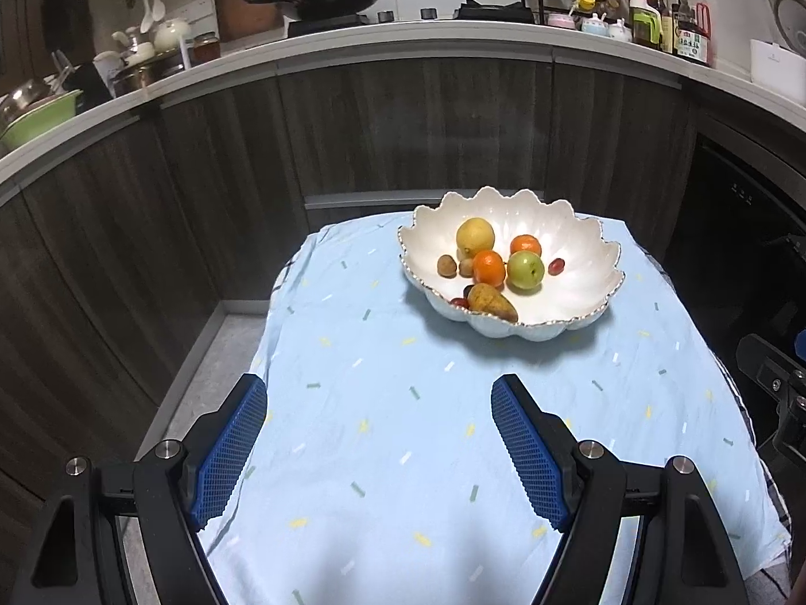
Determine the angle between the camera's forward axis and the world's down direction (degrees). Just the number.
48

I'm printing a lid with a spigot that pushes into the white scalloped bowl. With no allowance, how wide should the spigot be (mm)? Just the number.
268

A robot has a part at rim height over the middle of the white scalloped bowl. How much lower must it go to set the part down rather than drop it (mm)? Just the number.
60

